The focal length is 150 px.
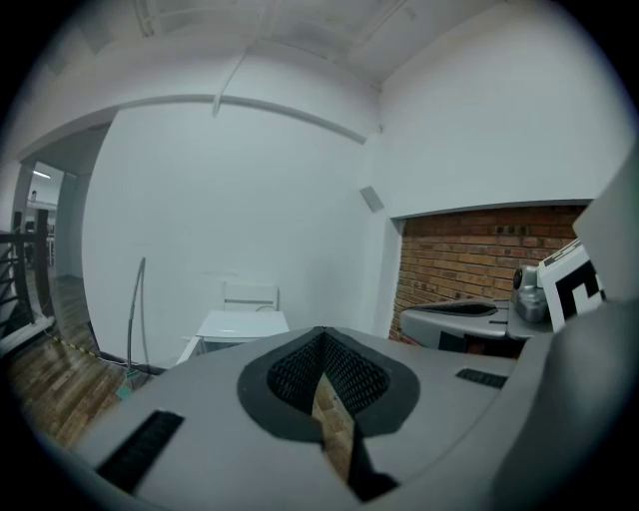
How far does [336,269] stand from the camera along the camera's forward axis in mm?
1142

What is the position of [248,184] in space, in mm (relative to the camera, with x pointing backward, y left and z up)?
(-849, 462, 443)

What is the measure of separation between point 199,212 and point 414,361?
1086 mm

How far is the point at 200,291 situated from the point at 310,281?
2.395 feet

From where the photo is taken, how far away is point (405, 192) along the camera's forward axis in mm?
1029

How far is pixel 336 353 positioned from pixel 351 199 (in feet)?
3.957

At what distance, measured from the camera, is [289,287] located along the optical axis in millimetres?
1004

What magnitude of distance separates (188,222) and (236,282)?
1.572 feet

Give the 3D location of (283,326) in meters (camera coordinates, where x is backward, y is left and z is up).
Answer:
(-0.730, 0.200, -0.380)

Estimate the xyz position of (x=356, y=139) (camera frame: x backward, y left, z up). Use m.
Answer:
(-1.150, -0.319, 1.038)

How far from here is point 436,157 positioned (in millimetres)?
788

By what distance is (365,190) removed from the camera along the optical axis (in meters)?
1.144

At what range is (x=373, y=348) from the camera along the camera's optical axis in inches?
2.93

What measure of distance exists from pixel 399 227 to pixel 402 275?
41.9 centimetres

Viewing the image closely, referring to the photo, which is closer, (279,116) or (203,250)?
(203,250)

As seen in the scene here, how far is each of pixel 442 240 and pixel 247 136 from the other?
59.95 inches

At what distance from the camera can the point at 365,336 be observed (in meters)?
0.090

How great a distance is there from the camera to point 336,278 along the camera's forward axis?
1147 mm

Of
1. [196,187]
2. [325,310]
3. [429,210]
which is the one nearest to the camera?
[196,187]

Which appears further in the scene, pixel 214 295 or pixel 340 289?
pixel 340 289

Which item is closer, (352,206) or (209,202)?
(209,202)

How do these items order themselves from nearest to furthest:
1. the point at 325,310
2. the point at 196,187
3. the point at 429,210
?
1. the point at 196,187
2. the point at 429,210
3. the point at 325,310

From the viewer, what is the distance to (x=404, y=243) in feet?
3.876
